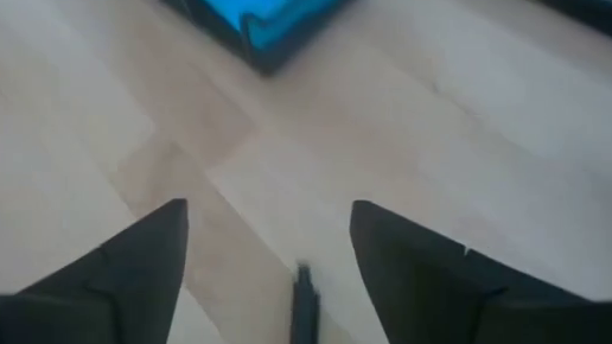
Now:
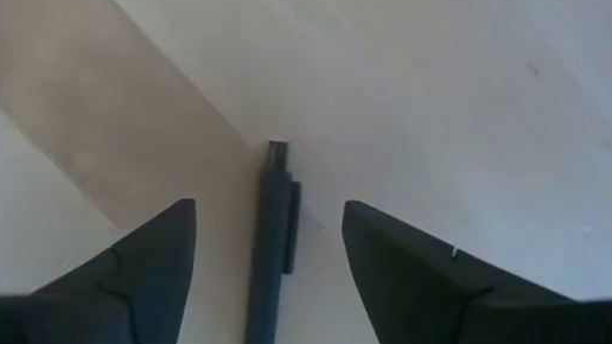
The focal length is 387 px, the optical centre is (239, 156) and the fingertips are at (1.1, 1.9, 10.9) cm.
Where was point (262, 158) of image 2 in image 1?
[296, 277]
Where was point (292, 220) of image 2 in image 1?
[315, 311]
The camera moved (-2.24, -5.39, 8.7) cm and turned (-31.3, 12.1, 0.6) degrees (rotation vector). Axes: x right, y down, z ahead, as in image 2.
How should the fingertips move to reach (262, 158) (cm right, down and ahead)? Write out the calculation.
Match in image 1: (296, 277)
Lens distortion: small
Corrected for the turn = (296, 277) rotated by (31.3, -12.1, -0.6) degrees = (212, 59)
Disparity in y = 59 − 158 = -99 px
Pixels from centre = 59 − 156 = -97 px
Depth = (focal length × move down − pixels from centre × move ahead) ÷ disparity = (387 × (-5.39) − (-97) × 8.7) ÷ (-99) = (-2085.93 − (-843.9)) ÷ (-99) = -1242.03 ÷ (-99) = 12.5 cm
Right of the camera = (x − centre x) × depth ÷ focal length = (262 − 239) × 12.5 ÷ 387 = 0.7 cm
Down from the camera = (y − centre y) × depth ÷ focal length = (158 − 156) × 12.5 ÷ 387 = 0.1 cm
Offset = (right, down, depth) − fingertips = (0.7, 0.1, 12.5) − (1.1, 1.9, 10.9) = (-0.4, -1.8, 1.6) cm
Would closing now pinch that exact spot? no
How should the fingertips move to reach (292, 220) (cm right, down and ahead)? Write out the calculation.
Match in image 1: (315, 311)
Lens distortion: small
Corrected for the turn = (315, 311) rotated by (31.3, -12.1, -0.6) degrees = (229, 90)
Disparity in y = 90 − 220 = -130 px
Pixels from centre = 90 − 156 = -66 px
Depth = (focal length × move down − pixels from centre × move ahead) ÷ disparity = (387 × (-5.39) − (-66) × 8.7) ÷ (-130) = (-2085.93 − (-574.2)) ÷ (-130) = -1511.73 ÷ (-130) = 11.6 cm
Right of the camera = (x − centre x) × depth ÷ focal length = (292 − 239) × 11.6 ÷ 387 = 1.6 cm
Down from the camera = (y − centre y) × depth ÷ focal length = (220 − 156) × 11.6 ÷ 387 = 1.9 cm
Offset = (right, down, depth) − fingertips = (1.6, 1.9, 11.6) − (1.1, 1.9, 10.9) = (0.5, 0.0, 0.7) cm
Would closing now pinch that exact spot? maybe
